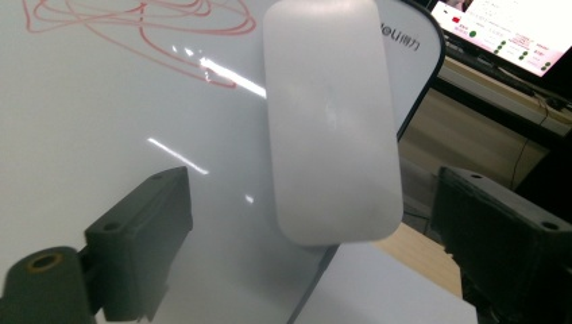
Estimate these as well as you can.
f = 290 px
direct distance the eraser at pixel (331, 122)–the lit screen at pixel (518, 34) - 63.6 inches.
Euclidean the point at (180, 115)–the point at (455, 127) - 57.5 inches.
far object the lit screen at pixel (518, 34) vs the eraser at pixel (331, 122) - The lit screen.
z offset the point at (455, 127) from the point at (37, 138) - 46.0 inches.
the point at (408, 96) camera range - 6.5 inches.
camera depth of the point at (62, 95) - 7.4 inches.
